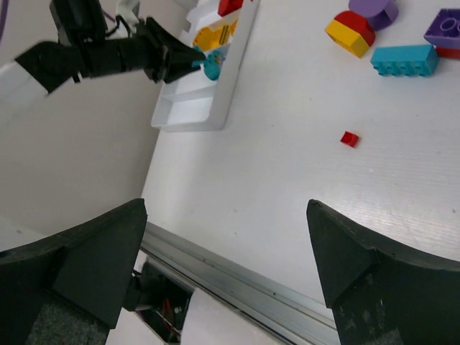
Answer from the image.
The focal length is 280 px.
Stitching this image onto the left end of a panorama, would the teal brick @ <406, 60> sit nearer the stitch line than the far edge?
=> yes
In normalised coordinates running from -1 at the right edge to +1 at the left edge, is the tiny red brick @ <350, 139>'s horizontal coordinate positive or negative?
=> negative
